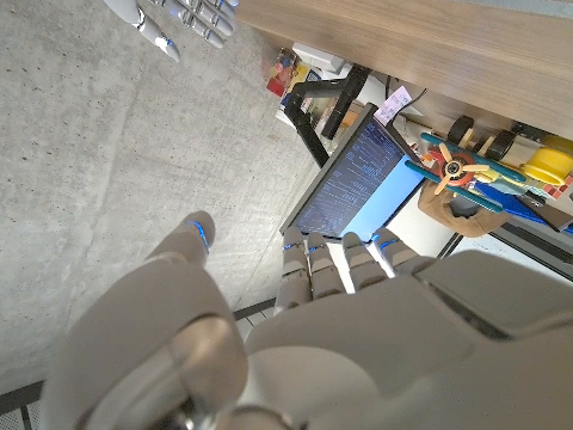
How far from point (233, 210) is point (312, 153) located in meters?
0.656

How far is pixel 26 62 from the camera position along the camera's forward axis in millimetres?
626

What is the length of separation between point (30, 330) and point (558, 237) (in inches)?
100.08

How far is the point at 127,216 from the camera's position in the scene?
3.313 feet

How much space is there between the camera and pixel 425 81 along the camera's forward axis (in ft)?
1.704

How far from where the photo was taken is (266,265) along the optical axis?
2049mm

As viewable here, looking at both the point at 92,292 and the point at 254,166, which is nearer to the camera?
the point at 92,292

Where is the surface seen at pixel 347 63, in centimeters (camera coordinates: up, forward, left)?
(37.0, 74.0, -16.1)

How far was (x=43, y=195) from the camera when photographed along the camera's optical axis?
776mm

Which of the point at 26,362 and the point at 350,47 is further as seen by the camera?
the point at 26,362

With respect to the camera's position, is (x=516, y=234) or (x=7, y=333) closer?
(x=7, y=333)

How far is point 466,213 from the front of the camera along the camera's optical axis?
1.614 m

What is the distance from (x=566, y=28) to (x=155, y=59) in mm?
917

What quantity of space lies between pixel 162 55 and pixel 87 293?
90.6 cm

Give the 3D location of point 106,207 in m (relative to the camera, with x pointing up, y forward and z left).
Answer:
(0.025, 0.934, 0.663)

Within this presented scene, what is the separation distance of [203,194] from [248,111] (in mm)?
402

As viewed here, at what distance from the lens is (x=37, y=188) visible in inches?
29.73

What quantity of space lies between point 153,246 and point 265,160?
0.685 meters

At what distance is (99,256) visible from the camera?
39.45 inches

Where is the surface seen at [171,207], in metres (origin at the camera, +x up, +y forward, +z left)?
(0.030, 1.136, 0.510)

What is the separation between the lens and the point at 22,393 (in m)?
1.011

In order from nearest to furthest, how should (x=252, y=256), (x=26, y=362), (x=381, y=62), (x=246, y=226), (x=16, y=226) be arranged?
(x=381, y=62)
(x=16, y=226)
(x=26, y=362)
(x=246, y=226)
(x=252, y=256)

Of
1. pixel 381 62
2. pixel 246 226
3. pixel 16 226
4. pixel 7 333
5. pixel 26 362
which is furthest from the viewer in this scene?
pixel 246 226
